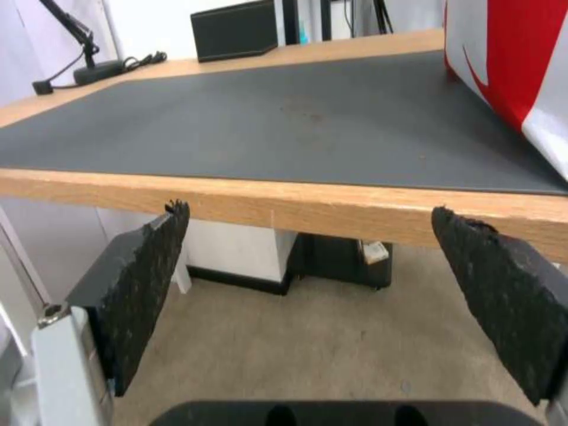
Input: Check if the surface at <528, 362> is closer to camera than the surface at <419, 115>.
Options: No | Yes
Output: Yes
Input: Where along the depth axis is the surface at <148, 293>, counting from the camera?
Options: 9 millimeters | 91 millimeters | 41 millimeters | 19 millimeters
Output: 91 millimeters
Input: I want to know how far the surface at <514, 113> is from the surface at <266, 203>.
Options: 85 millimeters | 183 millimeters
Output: 183 millimeters
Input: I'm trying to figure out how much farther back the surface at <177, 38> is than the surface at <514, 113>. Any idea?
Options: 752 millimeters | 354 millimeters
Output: 752 millimeters
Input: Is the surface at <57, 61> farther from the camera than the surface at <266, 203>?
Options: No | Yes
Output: Yes
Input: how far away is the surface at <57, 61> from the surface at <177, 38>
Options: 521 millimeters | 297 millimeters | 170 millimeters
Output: 521 millimeters
